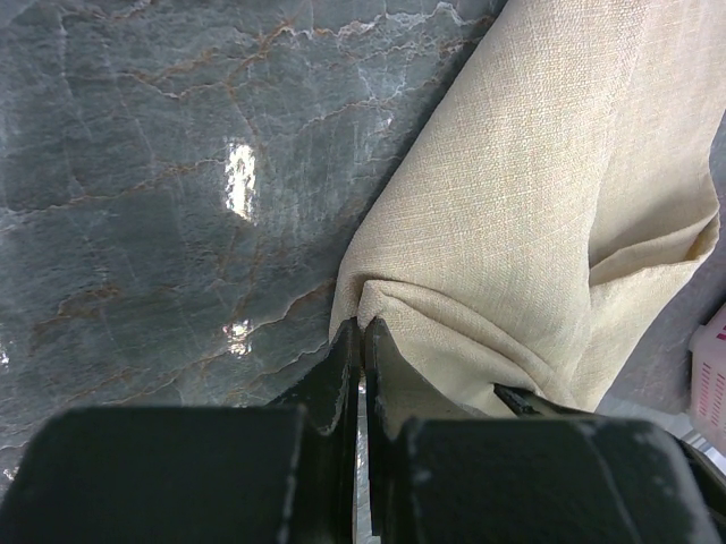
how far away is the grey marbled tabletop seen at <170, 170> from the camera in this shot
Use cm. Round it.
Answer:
12cm
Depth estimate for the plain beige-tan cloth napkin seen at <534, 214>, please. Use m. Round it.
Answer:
0.16m
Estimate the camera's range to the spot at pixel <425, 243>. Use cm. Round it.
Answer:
15cm
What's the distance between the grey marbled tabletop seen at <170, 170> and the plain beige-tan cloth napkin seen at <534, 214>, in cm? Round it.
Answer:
12cm
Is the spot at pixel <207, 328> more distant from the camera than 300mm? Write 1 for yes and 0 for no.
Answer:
0
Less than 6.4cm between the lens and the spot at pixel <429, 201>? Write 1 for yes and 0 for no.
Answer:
0
